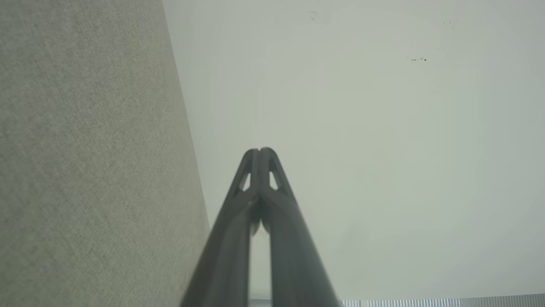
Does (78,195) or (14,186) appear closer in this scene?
(14,186)

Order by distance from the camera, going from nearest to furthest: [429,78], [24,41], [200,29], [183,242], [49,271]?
1. [24,41]
2. [49,271]
3. [183,242]
4. [200,29]
5. [429,78]

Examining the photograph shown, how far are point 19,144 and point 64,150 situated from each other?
0.107 feet

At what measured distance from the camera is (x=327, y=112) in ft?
2.26

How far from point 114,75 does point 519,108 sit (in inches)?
37.65

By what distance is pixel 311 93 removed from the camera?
65.4 centimetres

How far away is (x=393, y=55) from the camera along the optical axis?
23.65 inches

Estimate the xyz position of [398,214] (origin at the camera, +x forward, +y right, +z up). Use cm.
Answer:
(87.8, 42.4, -20.3)

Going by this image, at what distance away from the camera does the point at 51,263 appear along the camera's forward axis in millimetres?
166

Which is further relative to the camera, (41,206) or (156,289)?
(156,289)

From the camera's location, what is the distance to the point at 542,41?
576mm

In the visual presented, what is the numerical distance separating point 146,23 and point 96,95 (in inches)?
5.32

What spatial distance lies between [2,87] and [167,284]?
0.970 feet

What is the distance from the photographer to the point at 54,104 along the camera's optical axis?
0.16 metres

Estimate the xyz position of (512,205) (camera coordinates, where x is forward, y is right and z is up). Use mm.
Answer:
(834, 789, -173)

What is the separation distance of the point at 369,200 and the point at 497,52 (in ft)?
1.80

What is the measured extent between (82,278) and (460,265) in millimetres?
1145

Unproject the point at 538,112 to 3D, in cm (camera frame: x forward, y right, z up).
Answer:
(69.9, 75.7, 11.4)

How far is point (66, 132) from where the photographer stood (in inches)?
6.82

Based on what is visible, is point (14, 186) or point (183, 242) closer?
point (14, 186)

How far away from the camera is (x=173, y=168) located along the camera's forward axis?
0.37 metres

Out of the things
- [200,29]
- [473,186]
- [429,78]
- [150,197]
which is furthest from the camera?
[473,186]

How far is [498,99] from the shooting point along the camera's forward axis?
0.68 metres
